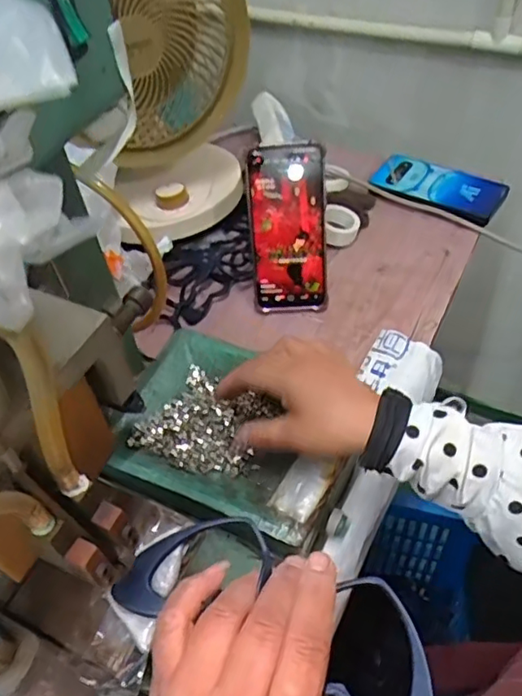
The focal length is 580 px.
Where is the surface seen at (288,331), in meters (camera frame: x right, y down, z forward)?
(0.030, -0.017, 0.637)

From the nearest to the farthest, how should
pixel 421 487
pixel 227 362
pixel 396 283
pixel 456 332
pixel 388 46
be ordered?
1. pixel 421 487
2. pixel 227 362
3. pixel 396 283
4. pixel 388 46
5. pixel 456 332

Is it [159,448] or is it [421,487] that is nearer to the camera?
[421,487]

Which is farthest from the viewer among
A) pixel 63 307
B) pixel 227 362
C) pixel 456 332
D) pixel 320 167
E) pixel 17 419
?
pixel 456 332

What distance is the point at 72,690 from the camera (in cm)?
24.8

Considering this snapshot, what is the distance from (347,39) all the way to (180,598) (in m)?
0.922

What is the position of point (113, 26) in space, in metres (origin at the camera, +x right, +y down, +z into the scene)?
(-0.073, -0.157, 0.301)

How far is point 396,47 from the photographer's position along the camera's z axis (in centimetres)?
92.6

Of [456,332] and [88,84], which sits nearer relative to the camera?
[88,84]

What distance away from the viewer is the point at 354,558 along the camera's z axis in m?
0.478

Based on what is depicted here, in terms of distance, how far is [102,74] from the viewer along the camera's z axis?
1.005ft

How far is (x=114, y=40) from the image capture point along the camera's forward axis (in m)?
0.305

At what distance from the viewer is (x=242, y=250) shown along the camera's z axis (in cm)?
71.0

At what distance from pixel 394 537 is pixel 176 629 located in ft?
2.542

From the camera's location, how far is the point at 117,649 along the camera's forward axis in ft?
0.841

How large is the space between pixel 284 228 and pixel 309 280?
0.061m

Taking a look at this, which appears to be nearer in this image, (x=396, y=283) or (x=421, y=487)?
(x=421, y=487)

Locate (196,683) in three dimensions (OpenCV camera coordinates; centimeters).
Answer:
(-2.6, 13.5, 22.3)

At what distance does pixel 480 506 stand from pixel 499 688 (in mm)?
129

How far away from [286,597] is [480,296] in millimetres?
1009

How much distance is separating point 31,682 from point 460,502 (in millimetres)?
285

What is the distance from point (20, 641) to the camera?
10.10 inches

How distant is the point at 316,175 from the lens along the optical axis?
589mm
